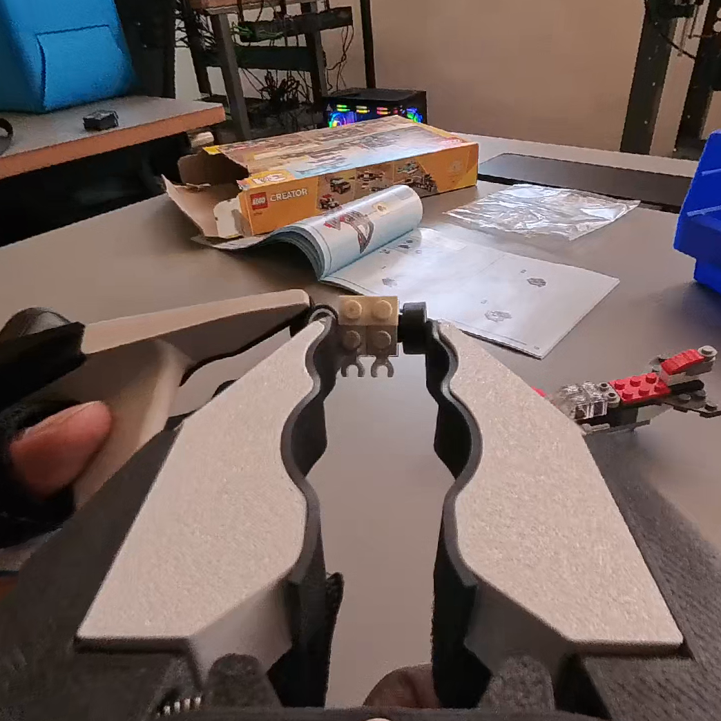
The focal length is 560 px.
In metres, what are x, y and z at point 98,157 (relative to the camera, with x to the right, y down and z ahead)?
(-0.503, -0.390, 1.107)

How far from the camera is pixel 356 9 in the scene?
3152mm

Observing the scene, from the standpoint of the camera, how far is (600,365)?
332 mm

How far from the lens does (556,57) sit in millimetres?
2632

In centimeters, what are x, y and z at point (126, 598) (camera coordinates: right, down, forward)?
(-2.8, 2.9, 6.8)

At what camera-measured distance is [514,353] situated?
351mm

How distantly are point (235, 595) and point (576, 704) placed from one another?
4.2cm

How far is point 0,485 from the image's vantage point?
137 millimetres

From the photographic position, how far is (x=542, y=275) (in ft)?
1.42

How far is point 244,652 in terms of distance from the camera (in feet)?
0.22

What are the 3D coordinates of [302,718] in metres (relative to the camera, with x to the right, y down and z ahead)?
(-0.005, 0.034, 0.052)

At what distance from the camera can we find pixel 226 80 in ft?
8.88

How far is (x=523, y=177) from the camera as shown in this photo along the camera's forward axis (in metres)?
0.64
